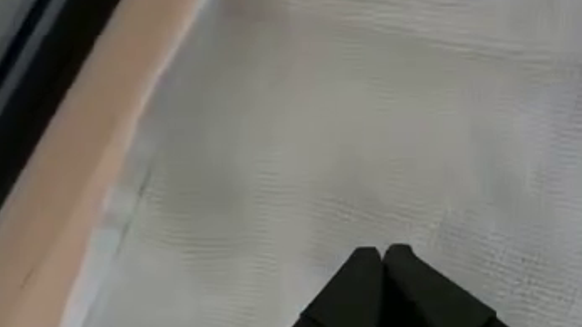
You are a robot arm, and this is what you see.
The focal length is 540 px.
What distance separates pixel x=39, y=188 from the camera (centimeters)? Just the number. 19.4
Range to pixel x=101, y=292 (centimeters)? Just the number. 17.7
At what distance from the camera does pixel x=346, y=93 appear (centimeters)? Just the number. 16.5
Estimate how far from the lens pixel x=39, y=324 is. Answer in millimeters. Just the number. 183
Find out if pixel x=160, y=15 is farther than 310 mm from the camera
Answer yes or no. no
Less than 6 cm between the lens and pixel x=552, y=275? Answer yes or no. no
